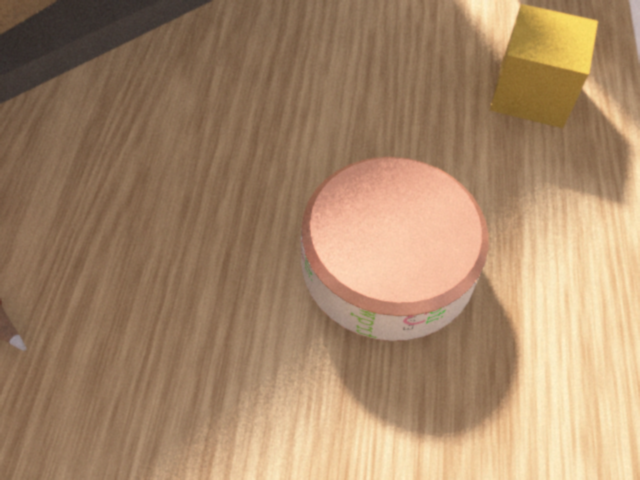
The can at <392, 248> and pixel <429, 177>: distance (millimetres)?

Around 44 mm

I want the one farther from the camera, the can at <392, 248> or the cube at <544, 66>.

The cube

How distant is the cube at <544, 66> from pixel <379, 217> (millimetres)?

Around 128 mm

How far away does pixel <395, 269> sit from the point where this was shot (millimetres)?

Around 304 mm

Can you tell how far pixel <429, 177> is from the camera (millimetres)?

Around 330 mm

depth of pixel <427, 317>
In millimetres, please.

Around 302 mm

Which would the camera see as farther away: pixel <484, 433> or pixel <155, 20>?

Pixel <155, 20>

